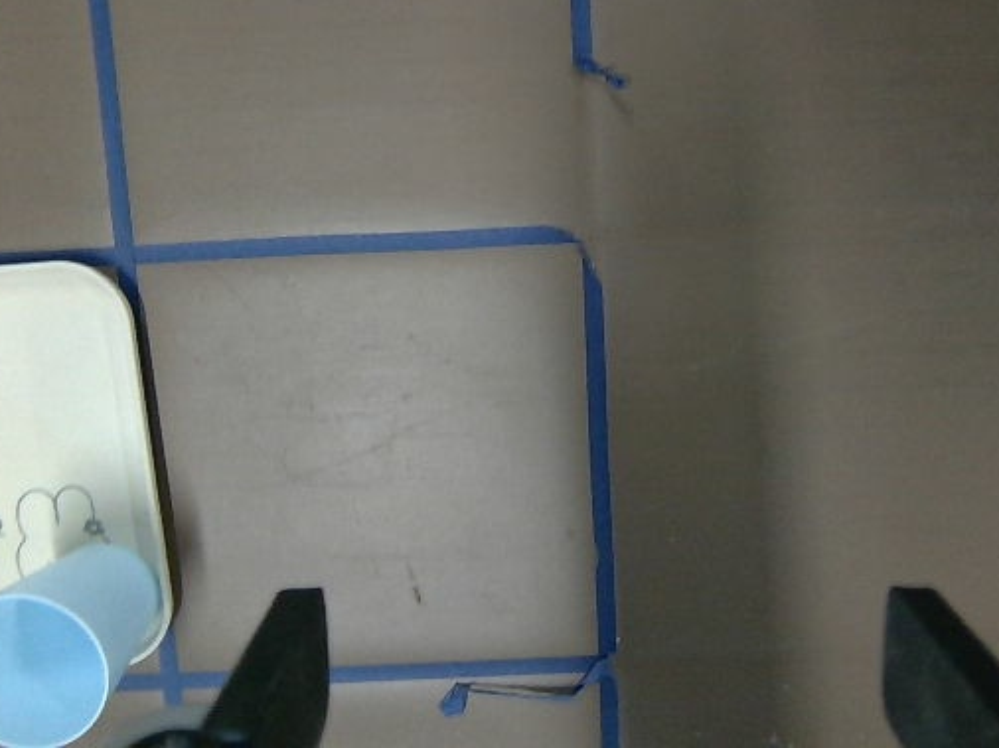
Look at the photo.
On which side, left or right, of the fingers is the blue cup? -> In this image, the blue cup sits on the gripper's left.
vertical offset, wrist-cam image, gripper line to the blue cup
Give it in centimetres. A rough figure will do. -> Aligning the fingers with the blue cup, as seen in the wrist camera, takes a vertical move of 16 centimeters down.
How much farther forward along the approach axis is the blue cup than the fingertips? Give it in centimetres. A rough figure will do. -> Looking down the gripper's axis, the fingertips are behind the blue cup by 27 centimeters.
